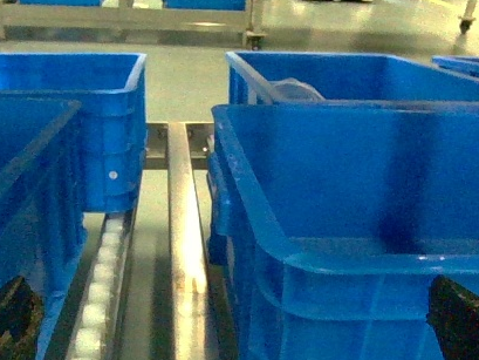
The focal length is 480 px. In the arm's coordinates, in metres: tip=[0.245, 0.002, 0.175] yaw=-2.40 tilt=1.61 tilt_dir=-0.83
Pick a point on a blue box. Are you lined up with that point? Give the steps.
Blue box: at (9, 223)
Where the gripper would land if it went straight down: below the image
Offset right in the image ≈ -0.125 m
Offset up in the image ≈ 0.181 m
Image right, in the arm's axes = (cos(yaw), sin(yaw)) = (cos(-2.40), sin(-2.40)) = (-0.737, -0.675)
Image up, in the arm's axes = (-sin(yaw), cos(yaw)) = (0.675, -0.737)
Move = offset right · image right + offset up · image up = -0.125 · (-0.737, -0.675) + 0.181 · (0.675, -0.737) = (0.214, -0.049) m
New position = tip + move = (0.245, 0.002) + (0.214, -0.049) = (0.459, -0.047) m
Length of the move = √(0.214² + (-0.049)²) = 0.220 m
Lined up (within 0.02 m)? 0.220 ≥ 0.02, so no
